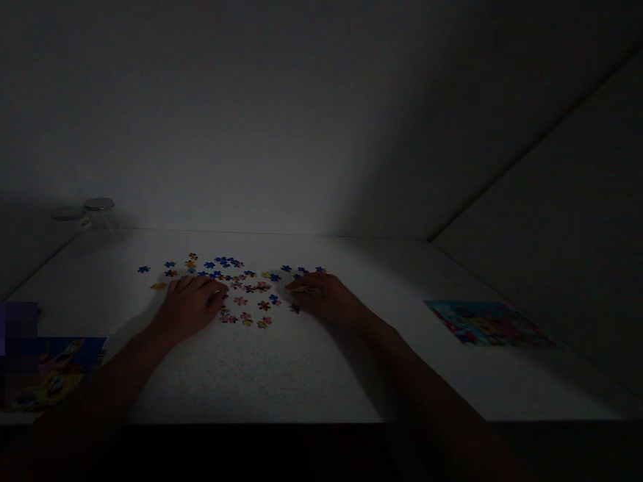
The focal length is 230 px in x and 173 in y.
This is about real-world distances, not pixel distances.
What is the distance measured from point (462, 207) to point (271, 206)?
0.422 meters

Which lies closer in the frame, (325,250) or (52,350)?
(52,350)

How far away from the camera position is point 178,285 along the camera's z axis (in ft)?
1.013

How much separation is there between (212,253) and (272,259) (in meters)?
0.133

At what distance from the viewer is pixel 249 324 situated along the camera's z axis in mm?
346

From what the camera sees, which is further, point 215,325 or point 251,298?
point 251,298

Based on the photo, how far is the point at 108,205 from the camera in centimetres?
33.9

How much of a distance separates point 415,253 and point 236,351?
1.629ft

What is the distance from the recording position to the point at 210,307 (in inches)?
12.06

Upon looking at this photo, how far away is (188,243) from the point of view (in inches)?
17.25

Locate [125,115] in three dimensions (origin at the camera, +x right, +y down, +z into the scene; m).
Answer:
(-0.372, -0.337, 0.353)

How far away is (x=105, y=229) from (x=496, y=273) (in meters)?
1.065

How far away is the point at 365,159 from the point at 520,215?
23.68 inches

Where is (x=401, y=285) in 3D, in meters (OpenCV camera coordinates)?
(0.148, 0.120, 0.557)

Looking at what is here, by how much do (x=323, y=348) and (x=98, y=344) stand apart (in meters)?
0.321

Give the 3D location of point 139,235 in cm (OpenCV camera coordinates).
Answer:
(-38.0, -1.7, 40.1)

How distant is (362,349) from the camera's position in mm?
341

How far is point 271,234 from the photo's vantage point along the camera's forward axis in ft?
1.652

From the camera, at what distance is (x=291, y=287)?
17.15 inches

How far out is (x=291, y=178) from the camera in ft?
1.623
